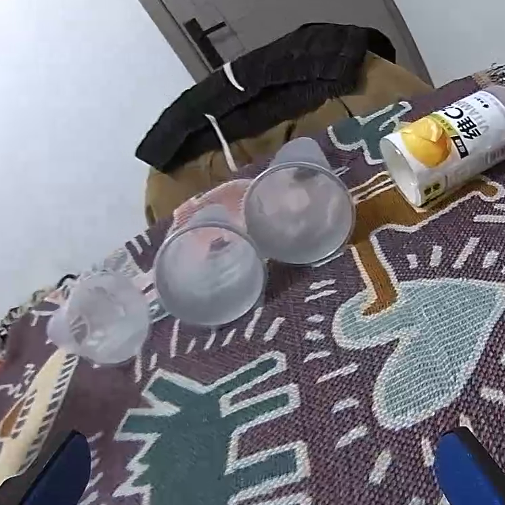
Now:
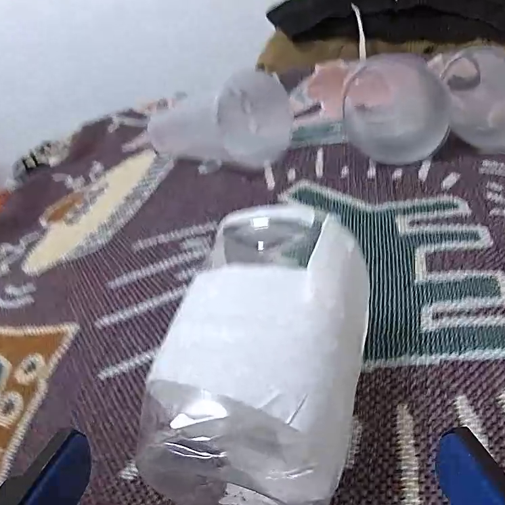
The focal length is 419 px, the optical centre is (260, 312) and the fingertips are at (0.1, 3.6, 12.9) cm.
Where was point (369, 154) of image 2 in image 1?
[202, 323]
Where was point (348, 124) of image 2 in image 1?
[171, 302]
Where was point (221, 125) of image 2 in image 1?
[80, 340]
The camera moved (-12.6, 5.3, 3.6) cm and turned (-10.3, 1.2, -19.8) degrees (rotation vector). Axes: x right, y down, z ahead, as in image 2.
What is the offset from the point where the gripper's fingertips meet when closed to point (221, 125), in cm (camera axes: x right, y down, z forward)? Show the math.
Match in image 1: (80, 340)
Lens distortion: too large to triangulate
Depth: about 30.5 cm
Right of the camera: about -3.1 cm
Down from the camera: about -14.7 cm
Offset = (right, down, depth) - fingertips = (-3.1, -14.7, 30.5) - (0.1, 3.6, 12.9) = (-3.2, -18.3, 17.6) cm
Is that point where the fingertips would close? no
